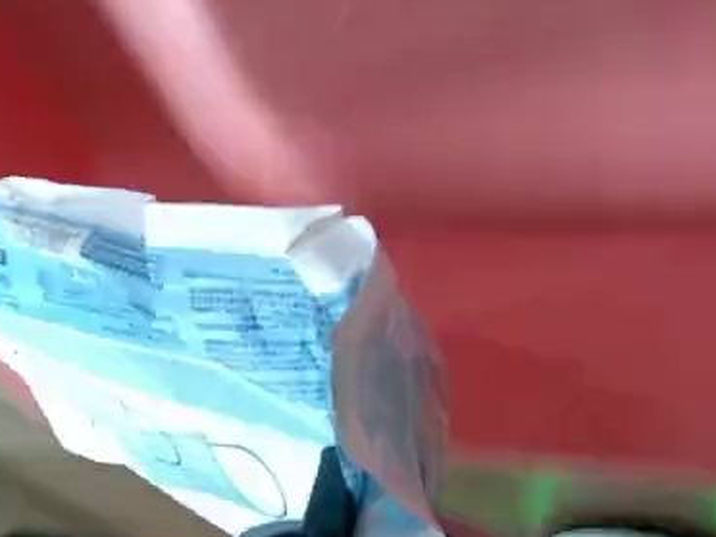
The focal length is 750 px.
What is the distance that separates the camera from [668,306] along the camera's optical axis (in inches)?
10.83

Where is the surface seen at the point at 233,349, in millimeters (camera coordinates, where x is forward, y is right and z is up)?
(148, -24, -15)

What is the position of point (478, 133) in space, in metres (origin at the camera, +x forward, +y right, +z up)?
(0.259, 0.043, 0.048)

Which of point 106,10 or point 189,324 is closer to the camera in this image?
point 189,324

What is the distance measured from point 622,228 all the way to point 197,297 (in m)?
0.19

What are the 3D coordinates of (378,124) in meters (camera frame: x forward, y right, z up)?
(0.270, 0.008, 0.053)

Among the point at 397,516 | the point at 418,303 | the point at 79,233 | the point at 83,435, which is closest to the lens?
the point at 397,516

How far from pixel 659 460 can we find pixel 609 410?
0.94 inches

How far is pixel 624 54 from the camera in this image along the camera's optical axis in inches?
8.59

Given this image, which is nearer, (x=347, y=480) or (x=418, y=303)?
(x=347, y=480)

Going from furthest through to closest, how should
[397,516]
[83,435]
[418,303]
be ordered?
[418,303]
[83,435]
[397,516]

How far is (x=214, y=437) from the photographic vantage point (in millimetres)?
171

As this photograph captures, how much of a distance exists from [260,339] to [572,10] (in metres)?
0.14

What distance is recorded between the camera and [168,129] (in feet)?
0.99

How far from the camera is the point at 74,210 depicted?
145mm

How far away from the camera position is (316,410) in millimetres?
150

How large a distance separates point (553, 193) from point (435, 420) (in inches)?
5.91

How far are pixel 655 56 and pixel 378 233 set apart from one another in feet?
0.46

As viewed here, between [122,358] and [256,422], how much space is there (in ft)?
0.11

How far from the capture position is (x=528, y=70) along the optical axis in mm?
233

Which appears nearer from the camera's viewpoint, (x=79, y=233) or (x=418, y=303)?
(x=79, y=233)

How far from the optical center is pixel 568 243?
290mm

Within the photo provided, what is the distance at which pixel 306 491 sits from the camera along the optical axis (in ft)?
0.55
